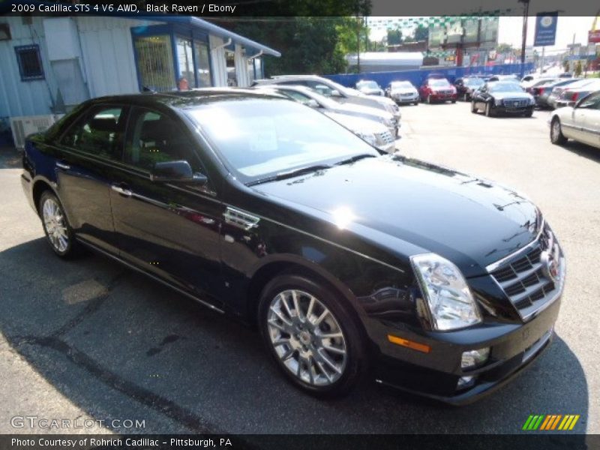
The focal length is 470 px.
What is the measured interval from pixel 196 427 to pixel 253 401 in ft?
1.13

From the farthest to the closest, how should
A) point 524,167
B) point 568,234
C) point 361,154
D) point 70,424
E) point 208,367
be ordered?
point 524,167, point 568,234, point 361,154, point 208,367, point 70,424

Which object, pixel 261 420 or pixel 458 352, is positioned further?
pixel 261 420

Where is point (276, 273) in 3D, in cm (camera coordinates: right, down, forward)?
(-14, 28, 270)

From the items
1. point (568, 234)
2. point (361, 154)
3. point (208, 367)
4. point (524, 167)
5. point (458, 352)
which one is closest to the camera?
point (458, 352)

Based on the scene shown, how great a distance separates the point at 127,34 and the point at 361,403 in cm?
1218

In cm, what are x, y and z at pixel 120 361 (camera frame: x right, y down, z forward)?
(-117, 89, 304)

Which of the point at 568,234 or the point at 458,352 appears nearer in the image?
the point at 458,352

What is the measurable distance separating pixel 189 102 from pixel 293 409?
7.46 ft

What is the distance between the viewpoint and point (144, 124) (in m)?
3.55

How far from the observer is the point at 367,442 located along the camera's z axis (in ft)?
7.68

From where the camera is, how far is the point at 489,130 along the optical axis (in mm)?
14383

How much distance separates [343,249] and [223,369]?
1.21 metres

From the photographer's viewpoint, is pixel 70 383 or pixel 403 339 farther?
pixel 70 383

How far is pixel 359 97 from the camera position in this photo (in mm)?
13102

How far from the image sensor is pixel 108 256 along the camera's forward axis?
396cm

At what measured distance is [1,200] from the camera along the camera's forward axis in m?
7.25

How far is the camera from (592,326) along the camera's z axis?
327 cm

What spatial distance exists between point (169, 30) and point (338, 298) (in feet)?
38.4

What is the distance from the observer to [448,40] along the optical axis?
238 ft

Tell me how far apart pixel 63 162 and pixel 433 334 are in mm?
3642

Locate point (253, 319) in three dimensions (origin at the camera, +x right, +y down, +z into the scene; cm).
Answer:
(-29, 59, 293)

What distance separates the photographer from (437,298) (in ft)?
7.07
